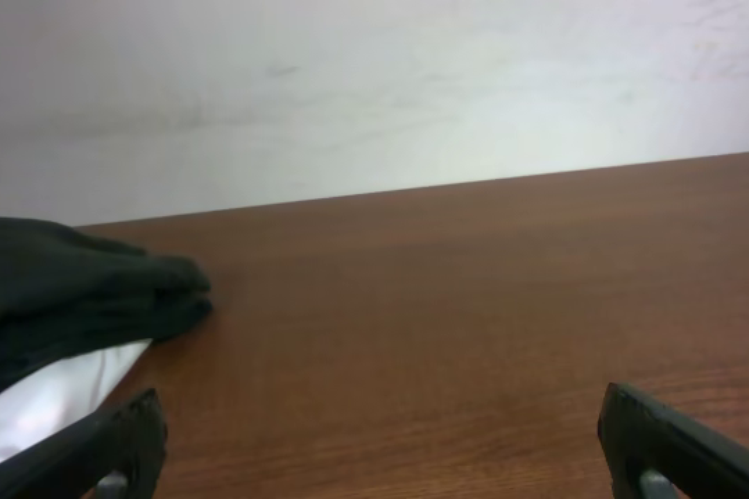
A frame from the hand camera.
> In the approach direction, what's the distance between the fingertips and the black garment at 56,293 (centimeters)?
Approx. 17cm.
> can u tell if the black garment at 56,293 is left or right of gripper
My answer: left.
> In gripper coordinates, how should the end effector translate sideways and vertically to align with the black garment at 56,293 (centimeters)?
Move the gripper 21cm left and 8cm down.
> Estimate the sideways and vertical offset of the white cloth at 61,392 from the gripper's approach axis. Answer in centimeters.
It's 21cm left and 13cm down in the gripper's frame.
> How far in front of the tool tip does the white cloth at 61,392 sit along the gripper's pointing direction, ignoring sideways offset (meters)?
Looks like 0.14m.
